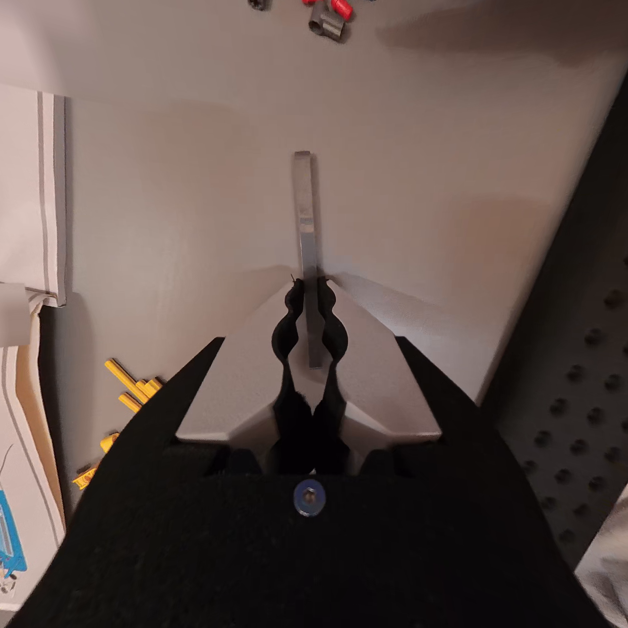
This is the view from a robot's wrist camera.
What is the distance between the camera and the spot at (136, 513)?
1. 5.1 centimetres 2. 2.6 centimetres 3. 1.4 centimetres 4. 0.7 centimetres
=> 1
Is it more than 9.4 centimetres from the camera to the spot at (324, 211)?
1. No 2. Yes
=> 2
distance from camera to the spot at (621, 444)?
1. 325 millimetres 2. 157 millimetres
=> 2
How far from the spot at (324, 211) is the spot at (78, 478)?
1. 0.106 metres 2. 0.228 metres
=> 2
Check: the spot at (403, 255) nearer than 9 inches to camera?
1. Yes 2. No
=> 1
